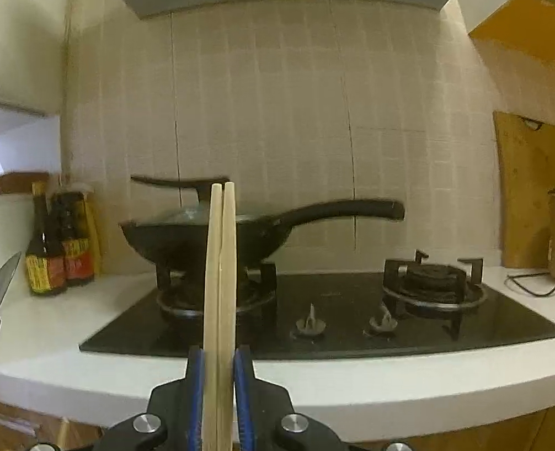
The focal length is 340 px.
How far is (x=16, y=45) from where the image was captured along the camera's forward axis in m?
0.608

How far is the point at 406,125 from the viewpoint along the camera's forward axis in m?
0.852

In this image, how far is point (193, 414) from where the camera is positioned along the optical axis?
7.5 cm

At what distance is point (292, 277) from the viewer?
29.82 inches

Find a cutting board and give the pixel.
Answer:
(529, 189)

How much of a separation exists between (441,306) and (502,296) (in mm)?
182

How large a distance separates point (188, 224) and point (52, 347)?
27.6 centimetres

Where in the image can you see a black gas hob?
(333, 316)

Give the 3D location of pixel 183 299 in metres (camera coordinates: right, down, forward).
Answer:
(-0.165, 0.130, 0.575)

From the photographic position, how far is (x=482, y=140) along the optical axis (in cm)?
84.7

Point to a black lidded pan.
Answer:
(201,233)

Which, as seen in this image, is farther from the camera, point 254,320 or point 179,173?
point 179,173

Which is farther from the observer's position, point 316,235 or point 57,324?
point 316,235

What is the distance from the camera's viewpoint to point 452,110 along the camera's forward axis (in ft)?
2.765

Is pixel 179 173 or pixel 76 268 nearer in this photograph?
pixel 76 268

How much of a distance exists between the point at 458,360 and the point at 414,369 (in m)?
0.067

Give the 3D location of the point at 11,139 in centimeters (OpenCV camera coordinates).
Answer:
(-84.5, -32.5, 83.8)

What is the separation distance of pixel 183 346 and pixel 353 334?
0.228 metres

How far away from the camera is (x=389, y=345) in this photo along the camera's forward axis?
39.1cm

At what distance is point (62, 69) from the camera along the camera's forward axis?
32.64 inches
